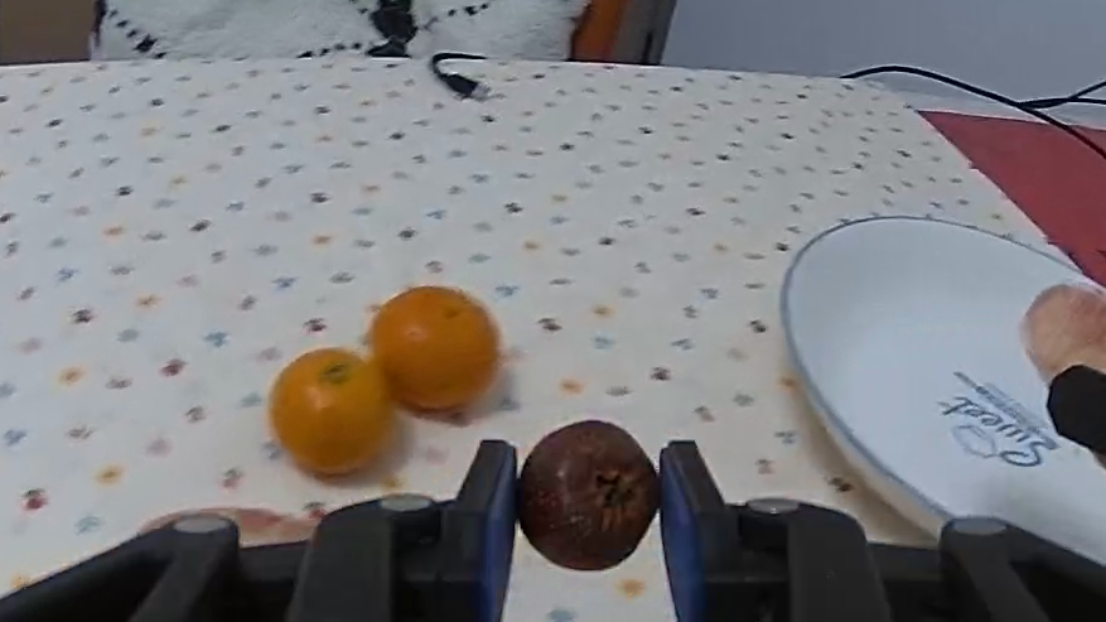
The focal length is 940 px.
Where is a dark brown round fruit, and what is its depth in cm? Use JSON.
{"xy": [587, 482], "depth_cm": 14.5}
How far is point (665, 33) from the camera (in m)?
2.043
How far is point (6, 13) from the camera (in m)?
1.396
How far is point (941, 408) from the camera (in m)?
0.362
